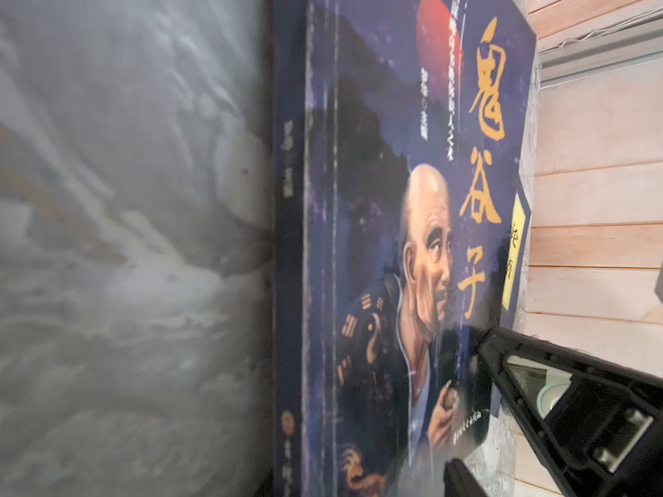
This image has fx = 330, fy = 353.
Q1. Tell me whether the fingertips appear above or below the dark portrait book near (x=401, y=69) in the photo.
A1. The fingertips appear below the dark portrait book near (x=401, y=69) in the photo.

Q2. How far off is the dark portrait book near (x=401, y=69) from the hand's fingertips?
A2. Close to 11.2 cm.

